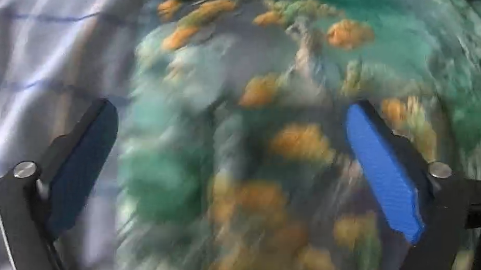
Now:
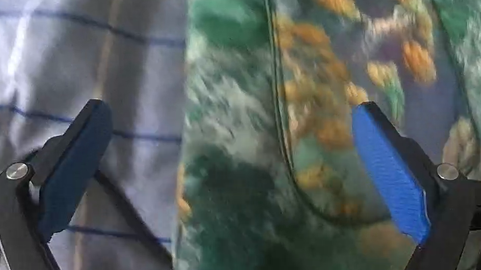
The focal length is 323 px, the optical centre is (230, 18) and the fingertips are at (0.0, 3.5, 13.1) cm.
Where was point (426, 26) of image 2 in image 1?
[427, 145]
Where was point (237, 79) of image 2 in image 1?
[163, 256]
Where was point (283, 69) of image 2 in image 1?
[218, 244]
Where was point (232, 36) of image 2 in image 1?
[160, 206]
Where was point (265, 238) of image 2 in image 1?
out of view
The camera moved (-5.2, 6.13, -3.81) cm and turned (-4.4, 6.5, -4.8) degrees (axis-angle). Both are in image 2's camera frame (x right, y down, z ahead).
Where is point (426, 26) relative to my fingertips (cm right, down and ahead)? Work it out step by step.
Match in image 1: (427, 145)
Lens distortion: too large to triangulate
Estimated depth ≈ 20.1 cm
Right of the camera ≈ 14.1 cm
Down from the camera ≈ 0.6 cm
From the fingertips = (right, down, depth) - fingertips = (14.1, 0.6, 20.1) - (0.0, 3.5, 13.1) = (14.1, -2.9, 7.0) cm
Between the fingers? no
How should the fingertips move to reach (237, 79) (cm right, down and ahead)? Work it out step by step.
Match in image 1: (163, 256)
Lens distortion: too large to triangulate
Estimated depth ≈ 15.1 cm
Right of the camera = (x - centre x) * depth / focal length = (237 - 230) * 15.1 / 323 = 0.3 cm
Down from the camera = (y - centre y) * depth / focal length = (79 - 18) * 15.1 / 323 = 2.9 cm
From the fingertips = (right, down, depth) - fingertips = (0.3, 2.9, 15.1) - (0.0, 3.5, 13.1) = (0.3, -0.6, 2.0) cm
Between the fingers? no
